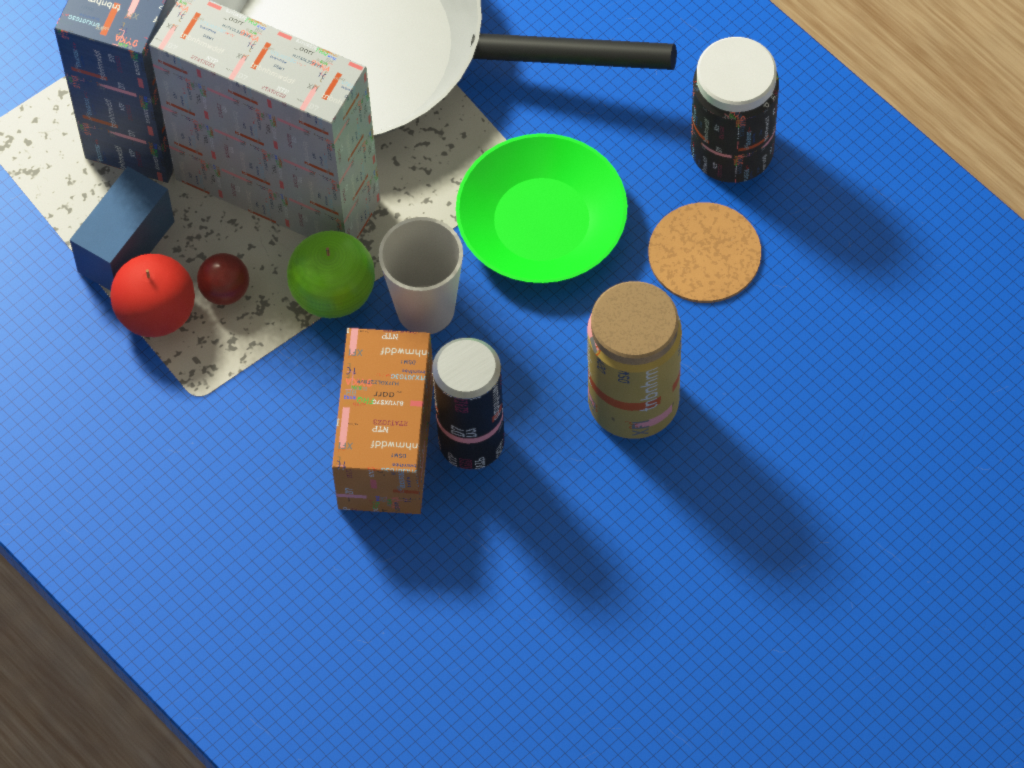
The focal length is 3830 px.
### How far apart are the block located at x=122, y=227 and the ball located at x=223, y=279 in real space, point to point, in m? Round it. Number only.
0.1

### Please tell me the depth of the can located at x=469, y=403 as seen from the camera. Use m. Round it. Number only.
3.0

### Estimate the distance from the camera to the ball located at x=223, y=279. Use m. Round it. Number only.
3.1

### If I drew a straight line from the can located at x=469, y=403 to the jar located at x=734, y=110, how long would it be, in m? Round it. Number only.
0.3

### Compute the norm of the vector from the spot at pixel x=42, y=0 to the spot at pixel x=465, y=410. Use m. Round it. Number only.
0.6

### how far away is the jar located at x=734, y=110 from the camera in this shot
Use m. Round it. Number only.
3.1

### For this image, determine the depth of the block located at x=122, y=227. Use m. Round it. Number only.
3.1

